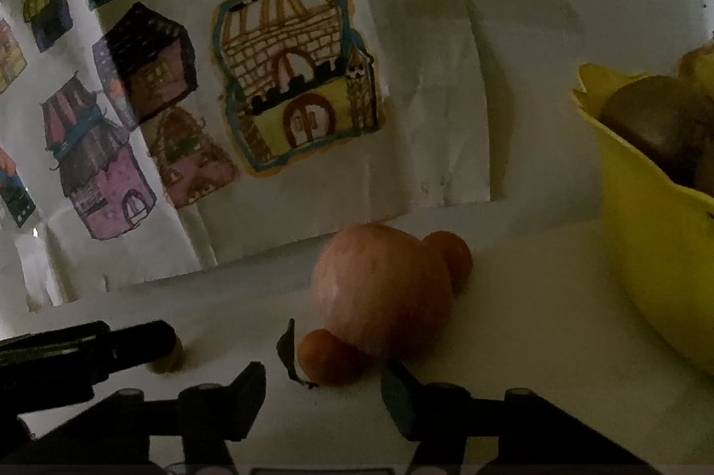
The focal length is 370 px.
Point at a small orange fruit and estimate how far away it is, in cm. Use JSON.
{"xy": [325, 357], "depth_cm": 16.5}
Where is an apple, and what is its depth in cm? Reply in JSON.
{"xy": [380, 288], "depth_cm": 14.4}
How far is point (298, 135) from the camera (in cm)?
18.4
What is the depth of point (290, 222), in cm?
21.6
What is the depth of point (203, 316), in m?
0.25
